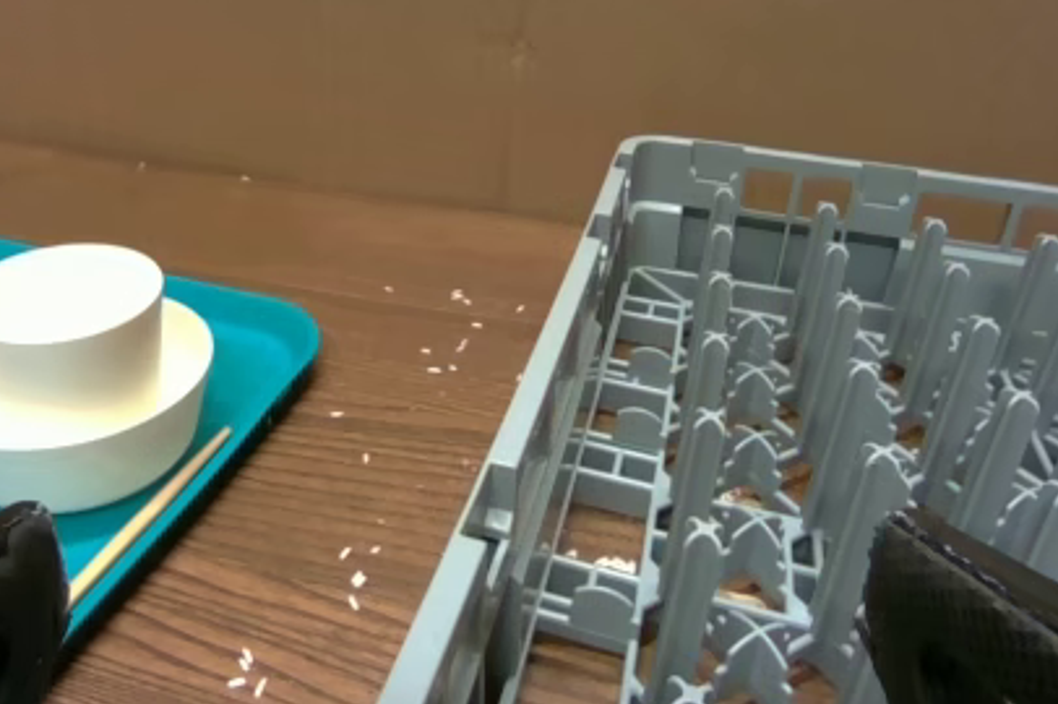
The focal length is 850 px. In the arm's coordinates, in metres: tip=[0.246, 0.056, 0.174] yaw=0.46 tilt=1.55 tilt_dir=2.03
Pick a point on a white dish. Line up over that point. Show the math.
White dish: at (71, 457)
Going straight down, the gripper lands: below the picture
Offset right in the picture ≈ -0.142 m
Offset up in the picture ≈ 0.181 m
Picture right, in the arm's axes = (cos(yaw), sin(yaw)) = (cos(0.46), sin(0.46)) = (0.896, 0.444)
Picture up, in the arm's axes = (-sin(yaw), cos(yaw)) = (-0.444, 0.896)
Move = offset right × picture right + offset up × picture up = -0.142 × (0.896, 0.444) + 0.181 × (-0.444, 0.896) = (-0.208, 0.099) m
Target = tip + move = (0.246, 0.056) + (-0.208, 0.099) = (0.038, 0.155) m
Length of the move = √((-0.208)² + 0.099²) = 0.230 m
Lined up before the move (within 0.02 m)? 0.230 ≥ 0.02, so no
